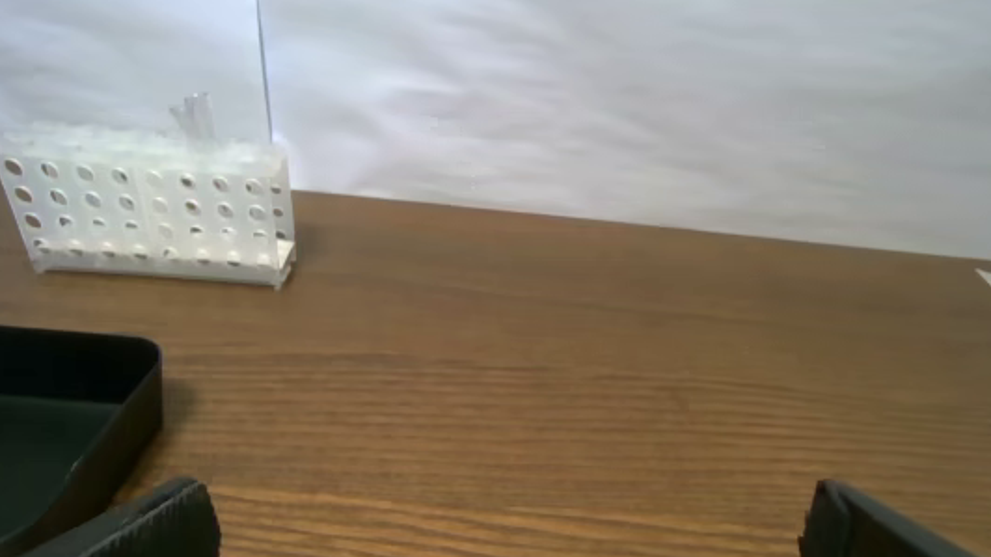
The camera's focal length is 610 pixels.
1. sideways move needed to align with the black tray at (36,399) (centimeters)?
26.6 cm to the left
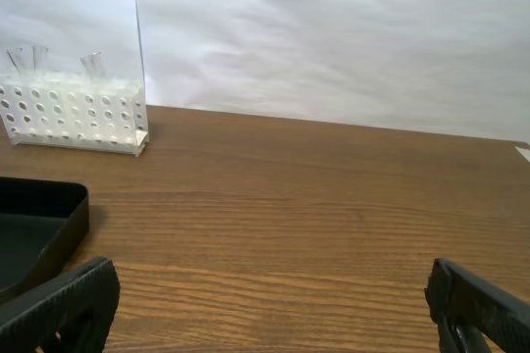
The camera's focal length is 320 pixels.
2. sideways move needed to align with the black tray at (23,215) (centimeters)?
26.5 cm to the left
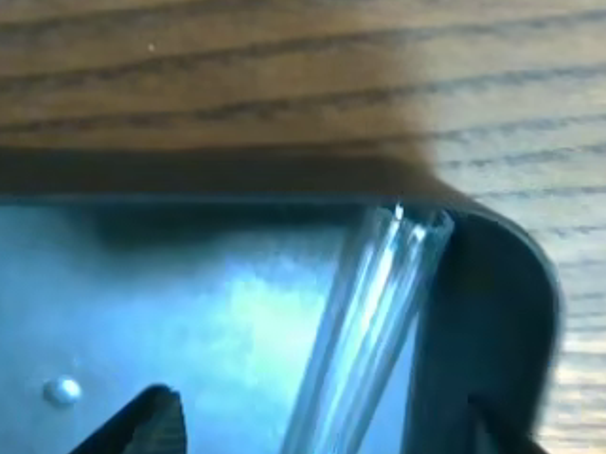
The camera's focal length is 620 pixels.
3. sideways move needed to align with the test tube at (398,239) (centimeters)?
1.7 cm to the right
